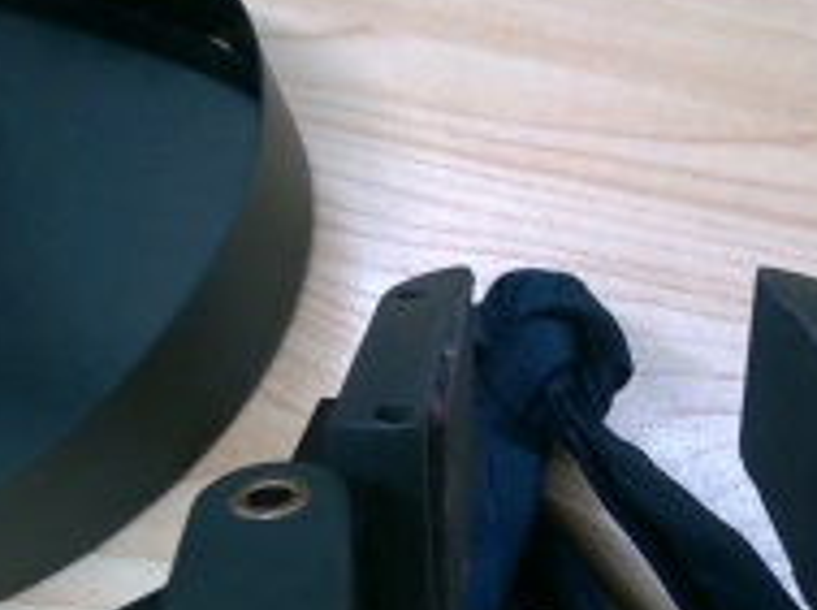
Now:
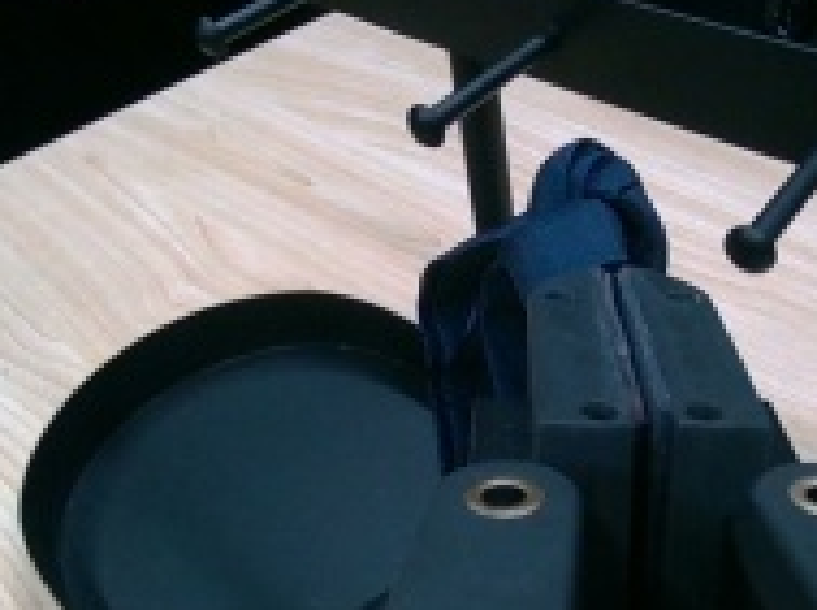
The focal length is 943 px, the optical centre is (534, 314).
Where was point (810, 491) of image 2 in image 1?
on the gripper
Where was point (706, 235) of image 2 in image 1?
out of view
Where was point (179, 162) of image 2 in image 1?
out of view
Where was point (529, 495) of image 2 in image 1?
on the gripper
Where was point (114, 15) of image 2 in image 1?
out of view
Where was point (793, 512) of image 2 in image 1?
on the gripper
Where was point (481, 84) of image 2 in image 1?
out of view
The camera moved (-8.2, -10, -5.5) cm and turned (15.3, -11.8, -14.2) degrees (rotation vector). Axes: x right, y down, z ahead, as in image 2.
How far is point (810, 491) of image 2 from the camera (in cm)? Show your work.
Same point in image 1: it moves with the camera, so can't triangulate
Depth by eye ≈ 7.3 cm
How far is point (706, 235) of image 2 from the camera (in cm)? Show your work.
Same point in image 1: out of view, so can't triangulate
Depth by eye ≈ 44.2 cm
